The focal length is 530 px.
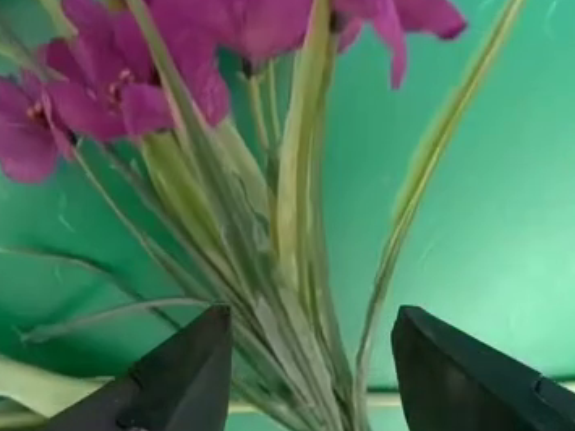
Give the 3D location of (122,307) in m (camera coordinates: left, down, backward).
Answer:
(0.050, 0.028, -0.155)

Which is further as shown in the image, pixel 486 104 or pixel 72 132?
pixel 486 104

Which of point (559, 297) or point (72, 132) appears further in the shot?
point (559, 297)

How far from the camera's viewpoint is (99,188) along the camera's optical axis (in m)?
0.144

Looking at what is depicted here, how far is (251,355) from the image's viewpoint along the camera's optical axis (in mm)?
149

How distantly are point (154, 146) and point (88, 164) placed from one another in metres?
0.027

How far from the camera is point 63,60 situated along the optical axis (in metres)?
0.118

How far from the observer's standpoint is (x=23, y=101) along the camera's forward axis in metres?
0.122

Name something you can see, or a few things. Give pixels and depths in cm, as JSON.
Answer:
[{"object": "green stems", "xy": [292, 313], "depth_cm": 14.2}]

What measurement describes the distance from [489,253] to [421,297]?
2.8 centimetres

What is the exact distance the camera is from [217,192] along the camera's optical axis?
13.1cm

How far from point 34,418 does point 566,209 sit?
18.9 cm

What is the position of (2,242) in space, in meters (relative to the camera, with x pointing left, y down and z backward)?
(0.080, 0.007, -0.141)

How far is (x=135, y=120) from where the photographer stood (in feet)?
0.393

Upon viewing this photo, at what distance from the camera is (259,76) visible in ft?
0.464

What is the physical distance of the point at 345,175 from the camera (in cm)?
16.5
